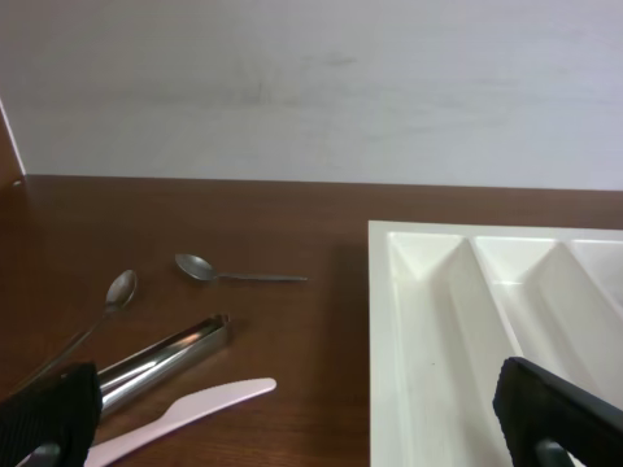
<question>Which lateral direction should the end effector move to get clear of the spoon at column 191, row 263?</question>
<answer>right</answer>
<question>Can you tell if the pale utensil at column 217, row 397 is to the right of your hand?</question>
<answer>no</answer>
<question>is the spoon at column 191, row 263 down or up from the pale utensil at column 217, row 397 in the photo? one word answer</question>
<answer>up</answer>
